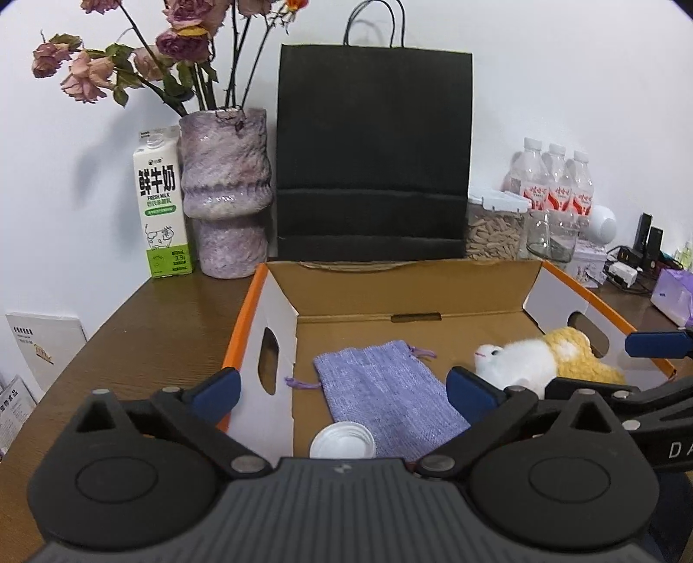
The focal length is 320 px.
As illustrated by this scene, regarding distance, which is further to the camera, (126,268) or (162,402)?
(126,268)

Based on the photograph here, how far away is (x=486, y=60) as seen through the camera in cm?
41.0

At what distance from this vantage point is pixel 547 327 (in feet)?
1.06

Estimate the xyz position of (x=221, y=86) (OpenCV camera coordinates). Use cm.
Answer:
(-15.7, -26.0, 33.4)

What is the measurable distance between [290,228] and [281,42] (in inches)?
12.39

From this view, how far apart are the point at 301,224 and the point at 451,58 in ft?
1.00

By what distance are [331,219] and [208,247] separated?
18.4 centimetres

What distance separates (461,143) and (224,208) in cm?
32.3

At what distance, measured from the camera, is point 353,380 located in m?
0.26

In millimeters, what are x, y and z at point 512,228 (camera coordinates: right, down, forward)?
(254, -92, 435)

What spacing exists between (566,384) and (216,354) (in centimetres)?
29.5

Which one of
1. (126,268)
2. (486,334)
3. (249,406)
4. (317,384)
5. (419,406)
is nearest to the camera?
(249,406)

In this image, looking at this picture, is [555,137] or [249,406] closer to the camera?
[249,406]

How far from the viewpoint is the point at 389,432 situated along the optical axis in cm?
21.3

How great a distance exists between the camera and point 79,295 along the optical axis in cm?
59.1

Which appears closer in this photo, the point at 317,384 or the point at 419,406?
the point at 419,406

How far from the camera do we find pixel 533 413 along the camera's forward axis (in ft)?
0.26

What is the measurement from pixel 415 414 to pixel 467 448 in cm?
17.6

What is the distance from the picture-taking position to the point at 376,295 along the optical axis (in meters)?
0.35

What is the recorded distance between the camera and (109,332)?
0.33m

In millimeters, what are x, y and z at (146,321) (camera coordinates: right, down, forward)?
(-249, 39, 352)

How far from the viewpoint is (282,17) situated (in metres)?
0.22

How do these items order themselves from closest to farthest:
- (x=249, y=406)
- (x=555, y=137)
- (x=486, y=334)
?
(x=249, y=406), (x=486, y=334), (x=555, y=137)
